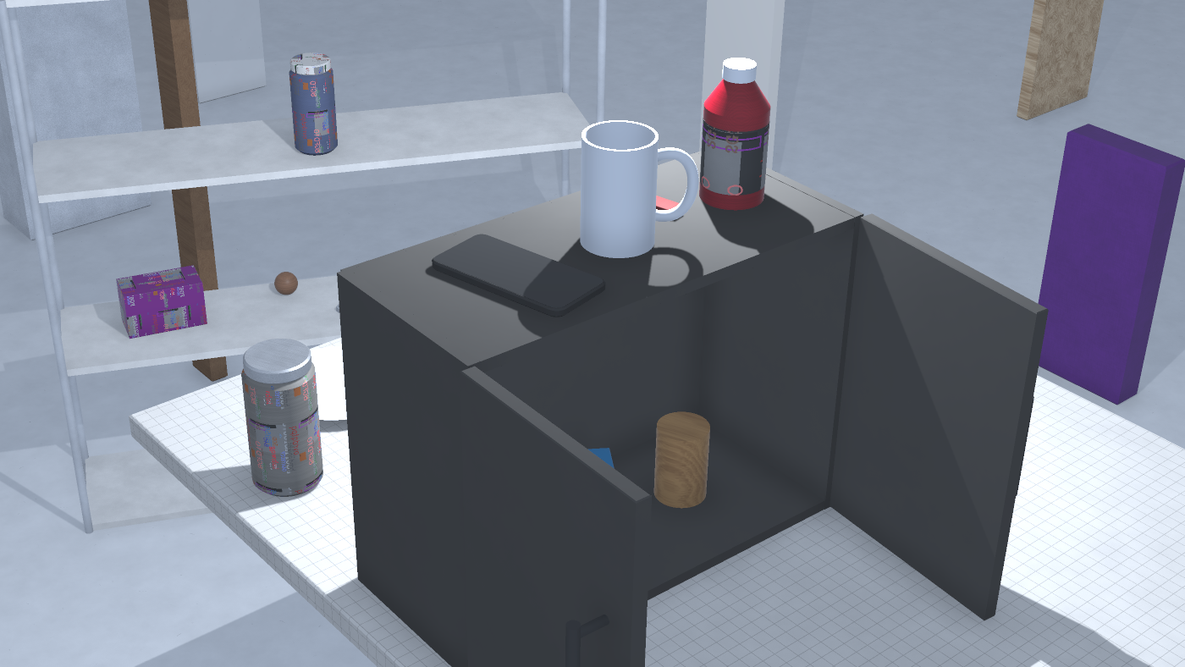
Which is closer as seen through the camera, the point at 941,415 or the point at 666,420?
the point at 941,415

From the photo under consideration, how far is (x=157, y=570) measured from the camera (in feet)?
8.918

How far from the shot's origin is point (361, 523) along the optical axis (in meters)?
1.533

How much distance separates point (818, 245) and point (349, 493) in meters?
0.534

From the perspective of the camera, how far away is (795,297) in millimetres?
1621

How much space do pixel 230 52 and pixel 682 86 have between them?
1209mm

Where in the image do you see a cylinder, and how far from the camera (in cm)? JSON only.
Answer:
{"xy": [681, 460], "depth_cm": 163.7}

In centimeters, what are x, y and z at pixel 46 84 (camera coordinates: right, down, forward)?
(-116.7, -53.3, 358.7)

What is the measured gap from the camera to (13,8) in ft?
8.368

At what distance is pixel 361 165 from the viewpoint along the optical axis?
261.7cm

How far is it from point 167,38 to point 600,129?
64.79 inches

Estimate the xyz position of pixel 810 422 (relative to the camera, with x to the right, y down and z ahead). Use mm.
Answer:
(216, 89, 1661)

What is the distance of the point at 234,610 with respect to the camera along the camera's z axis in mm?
2634

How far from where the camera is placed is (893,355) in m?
1.539

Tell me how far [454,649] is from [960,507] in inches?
18.59

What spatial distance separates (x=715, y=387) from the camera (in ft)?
5.794

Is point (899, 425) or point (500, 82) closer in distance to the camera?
point (899, 425)

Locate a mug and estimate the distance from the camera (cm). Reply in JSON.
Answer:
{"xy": [625, 188], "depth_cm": 141.3}
